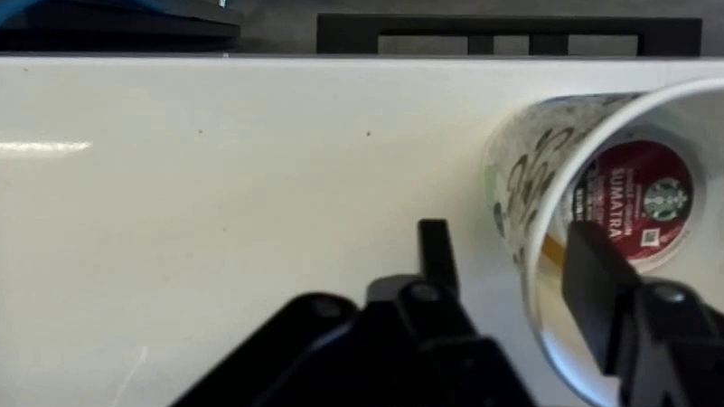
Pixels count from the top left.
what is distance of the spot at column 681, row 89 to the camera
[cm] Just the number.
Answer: 15.1
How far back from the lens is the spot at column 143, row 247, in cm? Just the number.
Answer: 26.9
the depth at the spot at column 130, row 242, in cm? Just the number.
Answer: 26.8
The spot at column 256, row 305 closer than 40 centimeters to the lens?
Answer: Yes.
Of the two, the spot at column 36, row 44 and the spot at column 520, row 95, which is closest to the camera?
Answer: spot at column 520, row 95
